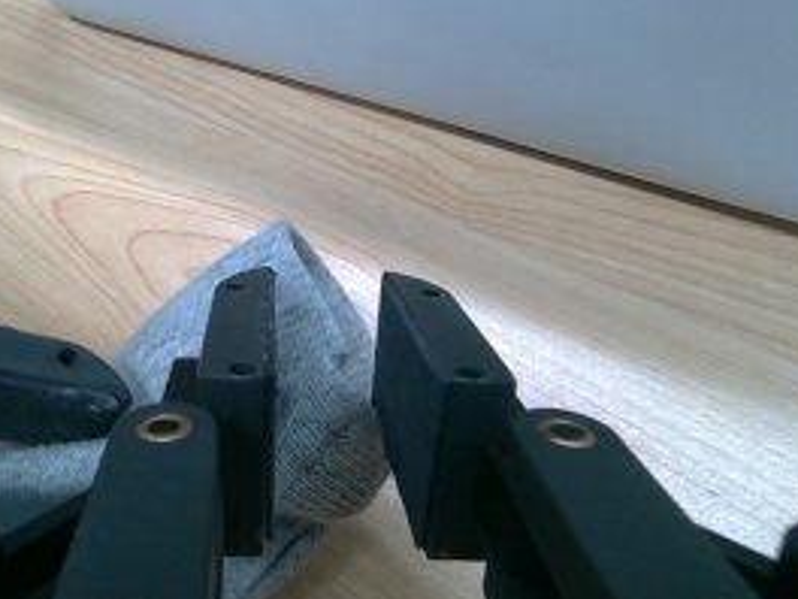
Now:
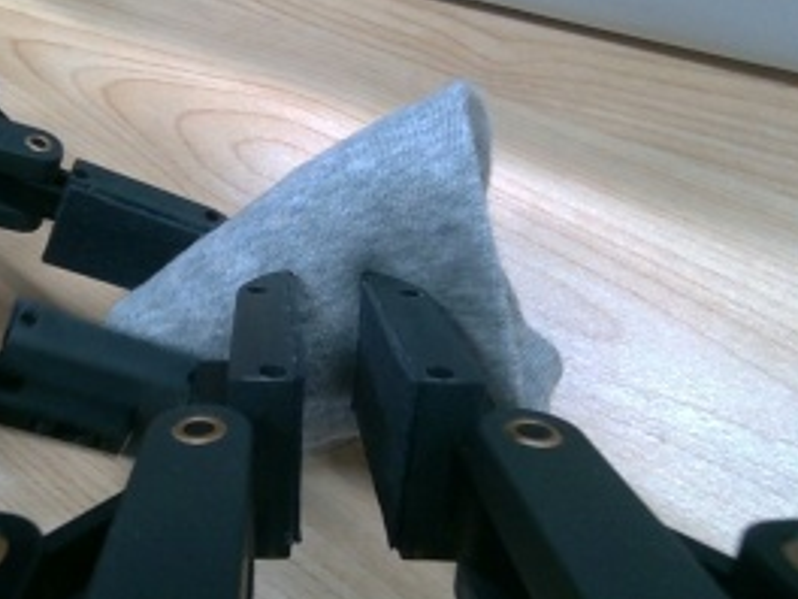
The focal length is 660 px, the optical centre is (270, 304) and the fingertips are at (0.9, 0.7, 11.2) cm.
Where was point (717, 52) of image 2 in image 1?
[706, 195]
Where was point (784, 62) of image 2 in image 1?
[778, 209]
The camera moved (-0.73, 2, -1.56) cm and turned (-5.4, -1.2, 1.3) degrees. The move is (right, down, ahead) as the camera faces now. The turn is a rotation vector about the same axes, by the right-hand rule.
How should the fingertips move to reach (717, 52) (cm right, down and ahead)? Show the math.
Match in image 1: (706, 195)
Lens distortion: small
With the camera's turn undone = (706, 195) rotated by (5.4, 1.2, -1.3) degrees = (732, 117)
Shift in y = 117 - 52 = 65 px
Pixels from centre = 117 - 304 = -187 px
Depth = (focal length × move down - pixels from centre × move ahead) / shift = (660 × 2 - (-187) × (-1.56)) / 65 = (1320 - 291.72) / 65 = 1028.28 / 65 = 15.8 cm
Right of the camera = (x - centre x) × depth / focal length = (717 - 270) × 15.8 / 660 = 10.7 cm
Down from the camera = (y - centre y) × depth / focal length = (52 - 304) × 15.8 / 660 = -6.0 cm
From the fingertips = (right, down, depth) - fingertips = (10.7, -6.0, 15.8) - (0.9, 0.7, 11.2) = (9.8, -6.7, 4.6) cm
Between the fingers? no
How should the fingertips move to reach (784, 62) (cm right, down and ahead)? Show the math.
Match in image 1: (778, 209)
Lens distortion: small
With the camera's turn undone = (778, 209) rotated by (5.4, 1.2, -1.3) degrees = (807, 130)
Shift in y = 130 - 62 = 68 px
Pixels from centre = 130 - 304 = -174 px
Depth = (focal length × move down - pixels from centre × move ahead) / shift = (660 × 2 - (-174) × (-1.56)) / 68 = (1320 - 271.44) / 68 = 1048.56 / 68 = 15.4 cm
Right of the camera = (x - centre x) × depth / focal length = (784 - 270) × 15.4 / 660 = 12.0 cm
Down from the camera = (y - centre y) × depth / focal length = (62 - 304) × 15.4 / 660 = -5.6 cm
From the fingertips = (right, down, depth) - fingertips = (12.0, -5.6, 15.4) - (0.9, 0.7, 11.2) = (11.1, -6.3, 4.2) cm
Between the fingers? no
